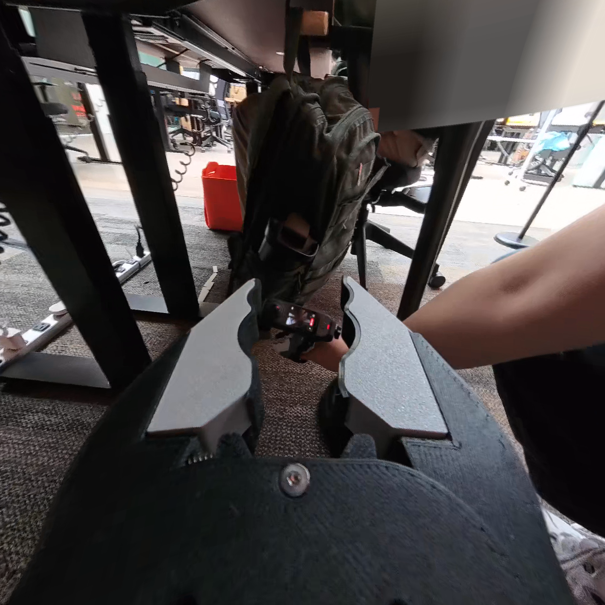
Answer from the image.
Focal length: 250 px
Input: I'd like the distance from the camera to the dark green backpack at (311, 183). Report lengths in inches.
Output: Maybe 16.8 inches.
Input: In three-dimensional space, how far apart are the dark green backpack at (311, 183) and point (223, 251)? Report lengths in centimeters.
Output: Straight line: 85.2 centimeters.
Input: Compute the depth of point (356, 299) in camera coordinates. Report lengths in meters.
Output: Somewhere near 0.111 meters.
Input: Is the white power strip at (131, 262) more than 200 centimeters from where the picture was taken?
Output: No
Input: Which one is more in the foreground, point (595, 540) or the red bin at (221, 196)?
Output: Should be point (595, 540).
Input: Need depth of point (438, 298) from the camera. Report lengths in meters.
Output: Around 0.288 meters.
